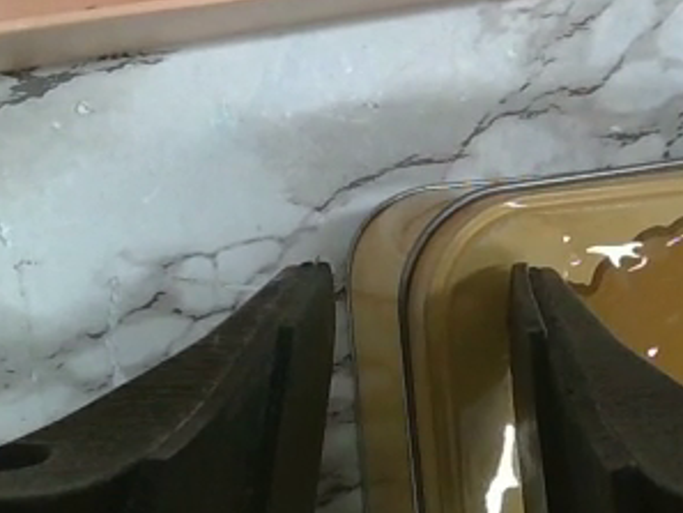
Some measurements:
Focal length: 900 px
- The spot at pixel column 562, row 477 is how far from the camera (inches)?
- 3.5 inches
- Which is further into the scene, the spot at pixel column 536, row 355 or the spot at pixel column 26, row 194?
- The spot at pixel column 26, row 194
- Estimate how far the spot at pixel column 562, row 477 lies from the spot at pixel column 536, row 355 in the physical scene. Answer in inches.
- 0.9 inches
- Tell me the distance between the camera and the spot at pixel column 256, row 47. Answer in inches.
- 7.7 inches
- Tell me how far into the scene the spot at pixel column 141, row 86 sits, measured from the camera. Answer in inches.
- 7.6 inches
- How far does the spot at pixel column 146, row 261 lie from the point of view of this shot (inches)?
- 7.7 inches
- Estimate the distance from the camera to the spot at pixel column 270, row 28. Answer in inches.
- 7.7 inches
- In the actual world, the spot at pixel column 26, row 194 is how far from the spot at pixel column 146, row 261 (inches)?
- 1.1 inches
